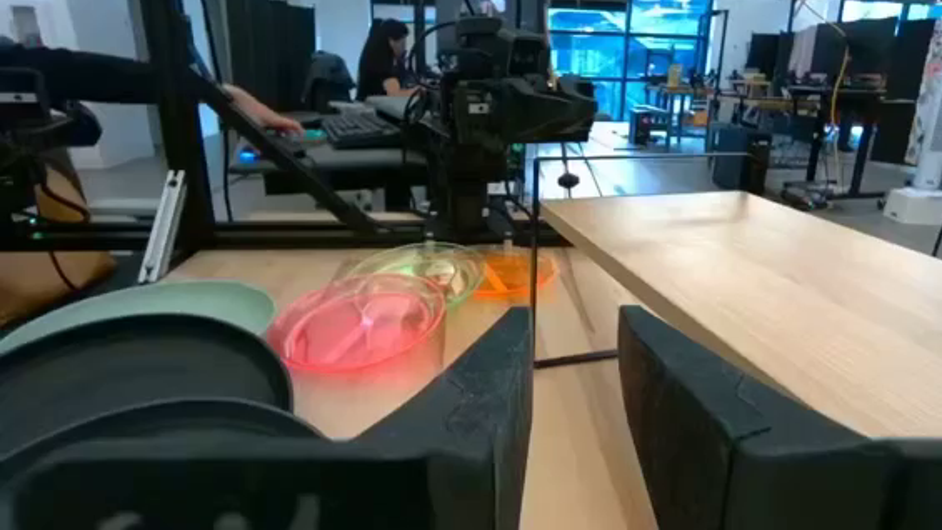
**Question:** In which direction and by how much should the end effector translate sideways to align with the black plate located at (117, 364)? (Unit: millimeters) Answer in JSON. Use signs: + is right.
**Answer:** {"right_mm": -292}

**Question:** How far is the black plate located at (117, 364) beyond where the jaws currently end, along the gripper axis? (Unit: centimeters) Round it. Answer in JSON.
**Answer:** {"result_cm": 21}

